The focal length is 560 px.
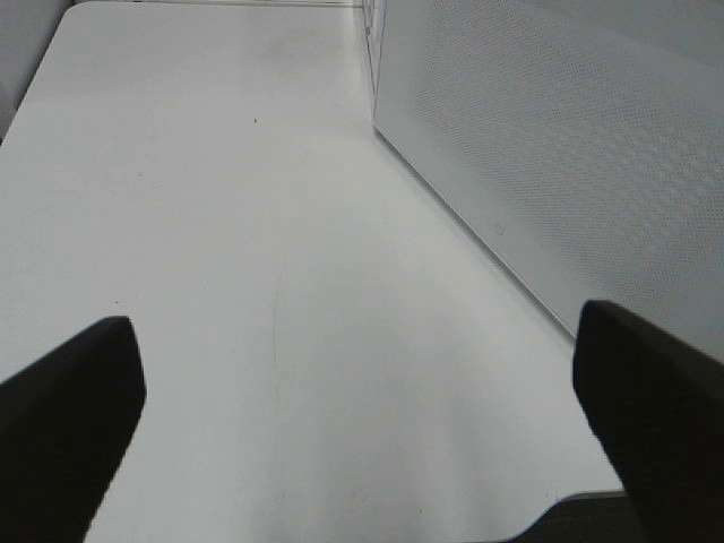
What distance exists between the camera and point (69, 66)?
58.6 cm

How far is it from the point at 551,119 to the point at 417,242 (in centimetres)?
15.1

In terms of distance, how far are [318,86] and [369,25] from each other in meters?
0.097

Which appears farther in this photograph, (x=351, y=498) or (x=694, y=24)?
(x=351, y=498)

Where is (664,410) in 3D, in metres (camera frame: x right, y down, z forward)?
(0.050, 0.027, 0.093)

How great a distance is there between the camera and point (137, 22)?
0.652m

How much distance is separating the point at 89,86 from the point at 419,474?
48.5 centimetres

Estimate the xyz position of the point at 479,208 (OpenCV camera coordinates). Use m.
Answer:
(0.092, -0.029, 0.430)

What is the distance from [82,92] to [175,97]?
0.301 feet

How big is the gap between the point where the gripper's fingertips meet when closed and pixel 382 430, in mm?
228

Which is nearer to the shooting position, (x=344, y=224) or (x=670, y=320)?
(x=670, y=320)

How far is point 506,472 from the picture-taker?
321mm

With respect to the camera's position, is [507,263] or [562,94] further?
[507,263]

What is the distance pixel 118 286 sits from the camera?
398mm

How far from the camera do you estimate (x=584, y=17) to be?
11.16 inches

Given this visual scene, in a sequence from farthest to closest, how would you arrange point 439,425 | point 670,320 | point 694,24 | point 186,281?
point 186,281 → point 439,425 → point 670,320 → point 694,24

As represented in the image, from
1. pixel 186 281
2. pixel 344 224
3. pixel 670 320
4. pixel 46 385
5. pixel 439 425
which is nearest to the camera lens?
pixel 46 385

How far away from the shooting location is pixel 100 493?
0.105 m

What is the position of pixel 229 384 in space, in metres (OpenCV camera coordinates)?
(-0.082, 0.086, 0.350)

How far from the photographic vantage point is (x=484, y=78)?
1.208 feet

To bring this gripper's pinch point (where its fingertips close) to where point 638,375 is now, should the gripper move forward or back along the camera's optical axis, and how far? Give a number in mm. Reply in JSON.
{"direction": "back", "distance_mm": 21}

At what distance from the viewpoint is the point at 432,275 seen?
1.376 feet

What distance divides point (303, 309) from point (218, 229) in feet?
0.342

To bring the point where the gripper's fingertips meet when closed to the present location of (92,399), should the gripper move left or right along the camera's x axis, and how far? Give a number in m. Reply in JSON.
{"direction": "left", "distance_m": 0.048}

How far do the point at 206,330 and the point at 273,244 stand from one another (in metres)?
0.089

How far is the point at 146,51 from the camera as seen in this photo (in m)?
0.611

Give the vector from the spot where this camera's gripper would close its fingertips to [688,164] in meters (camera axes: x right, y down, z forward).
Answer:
(0.152, -0.070, 0.139)
